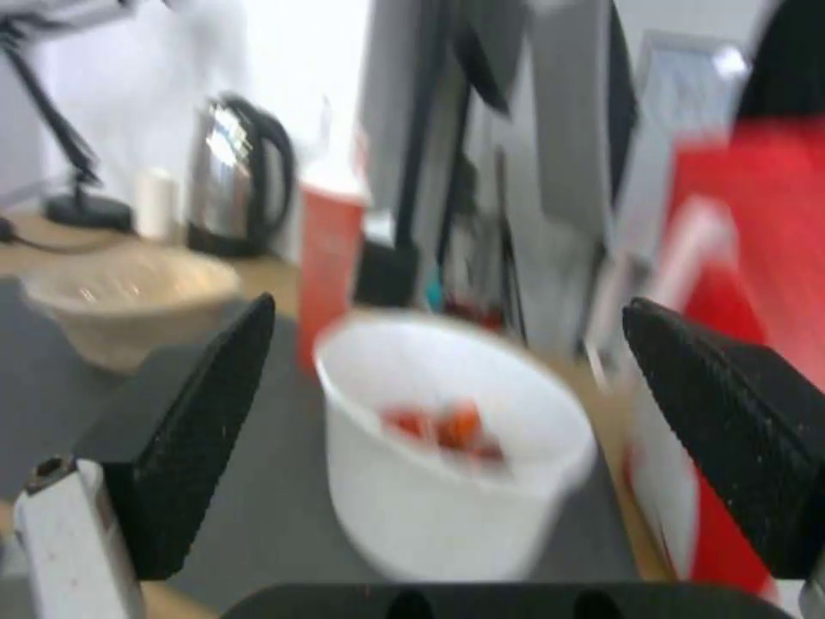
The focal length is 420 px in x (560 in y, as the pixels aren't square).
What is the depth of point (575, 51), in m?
1.604
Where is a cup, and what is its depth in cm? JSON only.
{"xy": [155, 186], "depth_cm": 79.0}
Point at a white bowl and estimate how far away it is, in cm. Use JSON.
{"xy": [147, 308], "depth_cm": 38.7}
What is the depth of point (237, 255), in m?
0.847
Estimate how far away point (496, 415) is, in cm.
45.4
